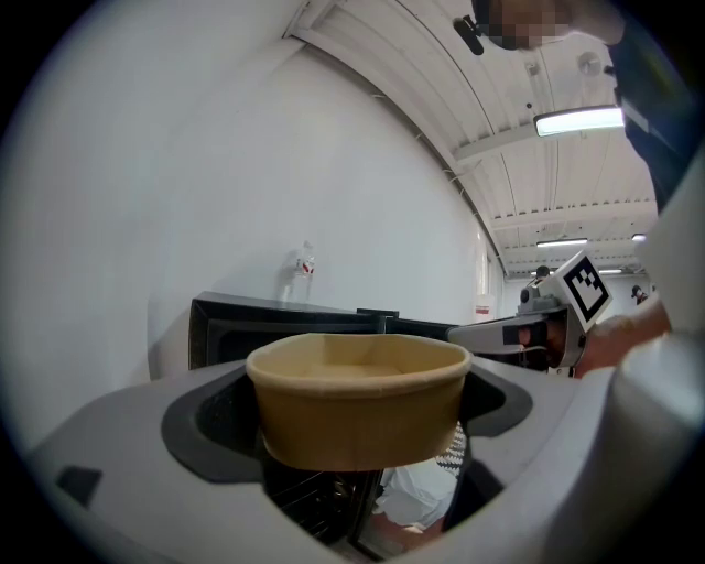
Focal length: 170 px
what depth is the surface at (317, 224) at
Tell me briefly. Around 68.9 cm.
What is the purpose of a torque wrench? A torque wrench is used to tighten a fastener to a specified torque.
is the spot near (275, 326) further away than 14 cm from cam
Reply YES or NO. YES
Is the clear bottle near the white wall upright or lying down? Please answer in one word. Upright
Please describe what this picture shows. A wide-angle view from a gripper shows a brown, paper-like bowl held between its jaws, with a dark appliance-like object, a white wall, a clear bottle, a person and a second hand-held device bearing a black-and-white marker beyond it.
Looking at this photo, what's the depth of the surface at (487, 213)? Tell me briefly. Depth: 256.5 cm.
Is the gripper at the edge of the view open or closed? The gripper is partly open, with its jaws held apart around an object.
